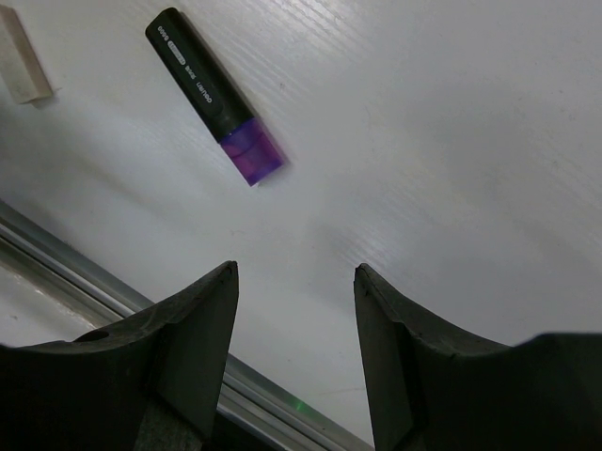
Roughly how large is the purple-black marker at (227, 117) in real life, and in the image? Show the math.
Actual span ≈ 10.4 cm
Opposite edges: (157, 18), (268, 174)
Span in pixels = √((268 − 157)² + (174 − 18)²) = 191 px
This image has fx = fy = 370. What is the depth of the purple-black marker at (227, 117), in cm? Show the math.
Distance = focal length × actual span / span in pixels = 370 × 10.4 / 191 = 20.1 cm
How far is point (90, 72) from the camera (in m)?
0.23
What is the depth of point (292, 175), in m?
0.23
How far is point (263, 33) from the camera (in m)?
0.20
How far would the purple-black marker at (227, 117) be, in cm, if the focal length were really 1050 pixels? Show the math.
Distance = focal length × actual span / span in pixels = 1050 × 10.4 / 191 = 57.2 cm
